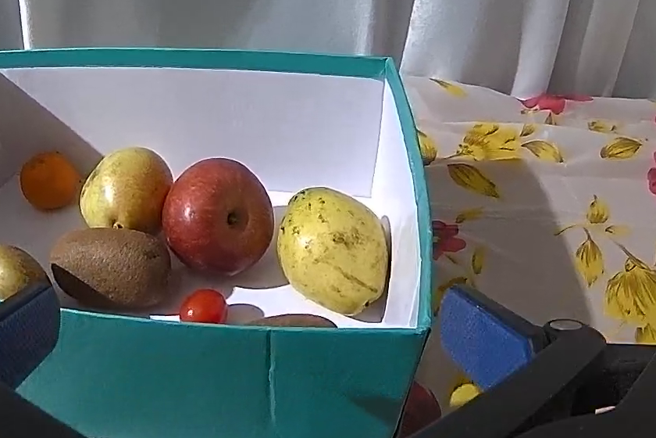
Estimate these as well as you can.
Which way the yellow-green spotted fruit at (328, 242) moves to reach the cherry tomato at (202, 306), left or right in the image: left.
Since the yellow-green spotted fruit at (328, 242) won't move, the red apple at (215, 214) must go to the right in the image to meet it.
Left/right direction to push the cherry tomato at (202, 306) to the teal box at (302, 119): right.
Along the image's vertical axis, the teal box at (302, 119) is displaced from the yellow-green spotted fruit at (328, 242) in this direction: up.
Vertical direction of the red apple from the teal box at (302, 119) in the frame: down
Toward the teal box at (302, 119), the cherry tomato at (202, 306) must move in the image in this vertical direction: up.
